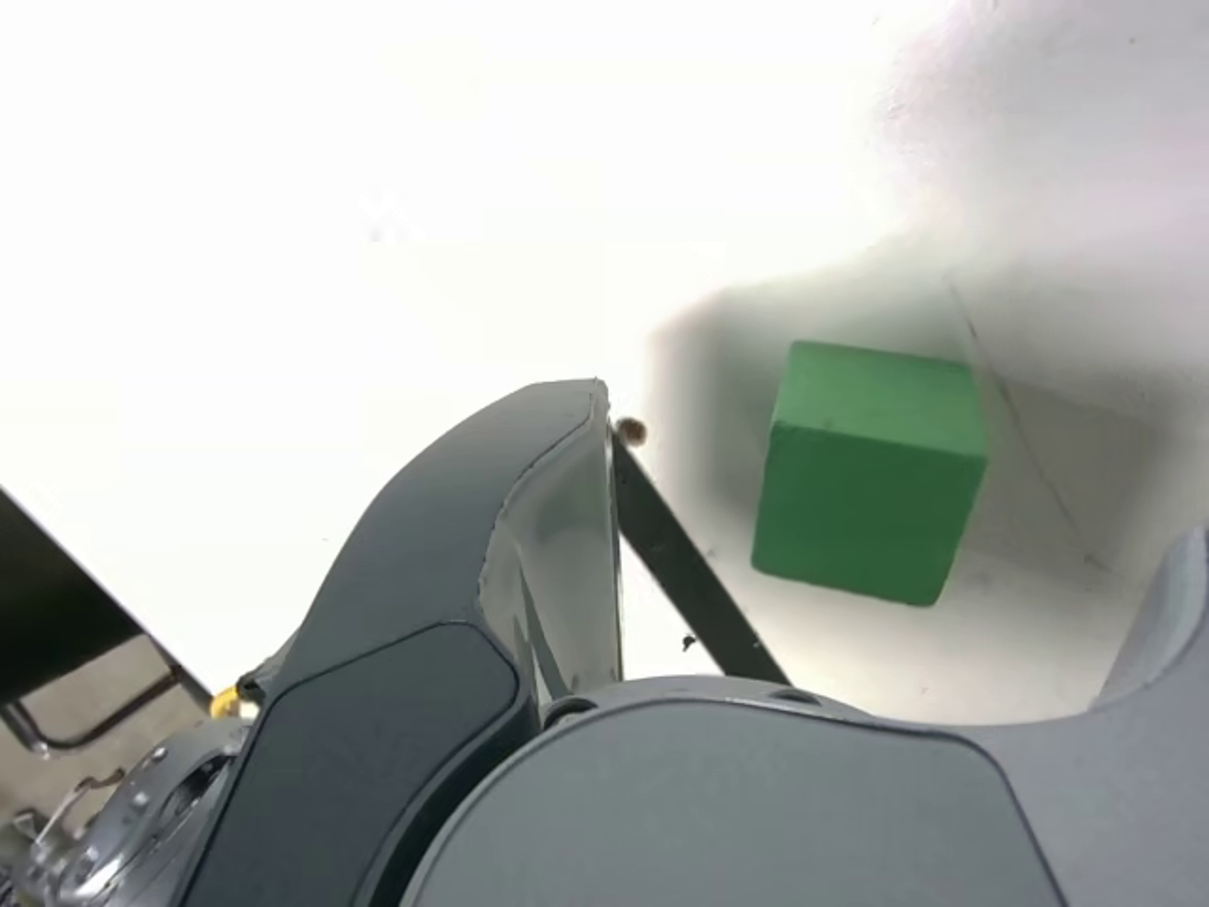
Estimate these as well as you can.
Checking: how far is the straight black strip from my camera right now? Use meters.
0.22 metres
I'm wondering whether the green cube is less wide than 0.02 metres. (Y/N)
N
